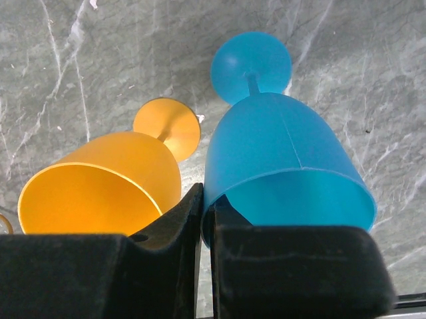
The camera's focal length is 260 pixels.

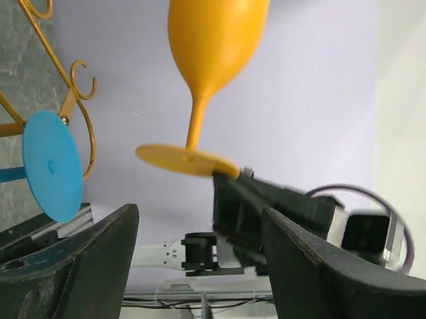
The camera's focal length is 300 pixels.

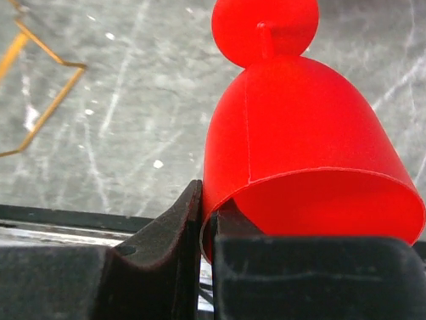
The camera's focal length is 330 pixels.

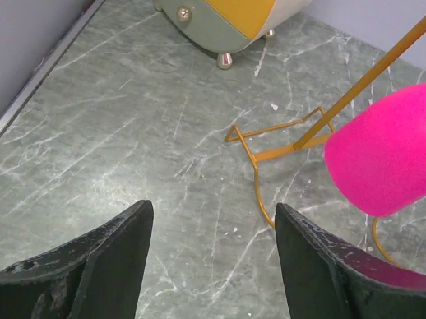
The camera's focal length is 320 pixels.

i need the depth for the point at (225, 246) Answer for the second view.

Depth: 22.1 inches.

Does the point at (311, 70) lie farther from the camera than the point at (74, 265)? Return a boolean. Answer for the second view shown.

True

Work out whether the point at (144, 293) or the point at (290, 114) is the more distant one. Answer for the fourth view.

The point at (290, 114), I'd say.

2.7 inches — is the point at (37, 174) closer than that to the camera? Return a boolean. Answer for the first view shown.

False

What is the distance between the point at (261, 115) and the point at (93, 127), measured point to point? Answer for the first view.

About 9.1 inches apart.

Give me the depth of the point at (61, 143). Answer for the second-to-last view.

Looks like 16.9 inches.

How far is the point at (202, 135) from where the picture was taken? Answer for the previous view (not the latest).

It's 15.5 inches away.

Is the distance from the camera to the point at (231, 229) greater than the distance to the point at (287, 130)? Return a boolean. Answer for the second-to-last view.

False

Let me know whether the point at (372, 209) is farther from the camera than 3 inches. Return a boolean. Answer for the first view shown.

True

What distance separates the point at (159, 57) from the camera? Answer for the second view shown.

Roughly 32.8 inches from the viewpoint.

